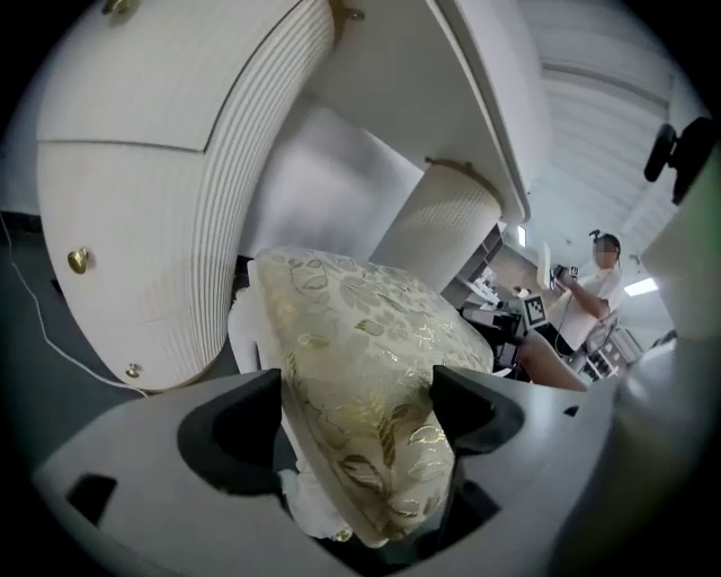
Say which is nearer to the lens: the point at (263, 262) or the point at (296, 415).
The point at (296, 415).
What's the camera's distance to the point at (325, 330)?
~110 millimetres.
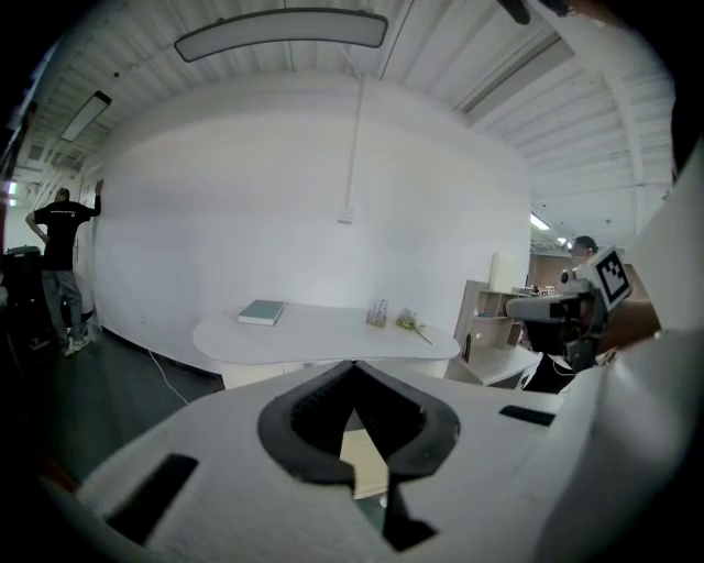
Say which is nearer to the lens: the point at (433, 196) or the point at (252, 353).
The point at (252, 353).
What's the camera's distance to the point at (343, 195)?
~968 millimetres.
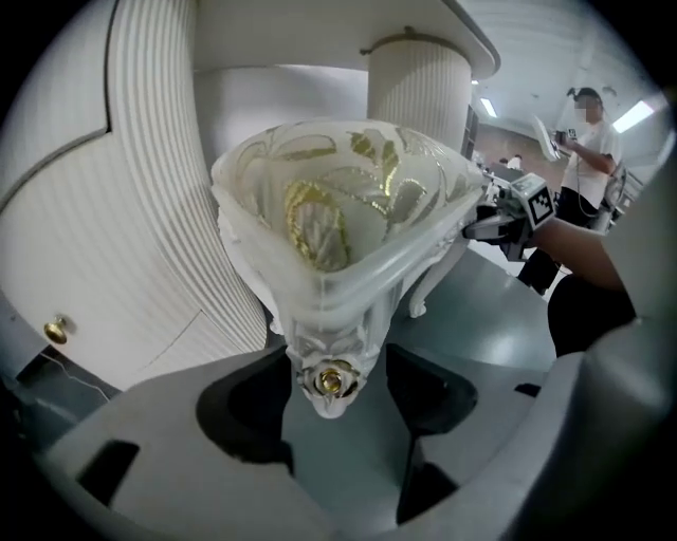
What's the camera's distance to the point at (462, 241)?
~261 millimetres.
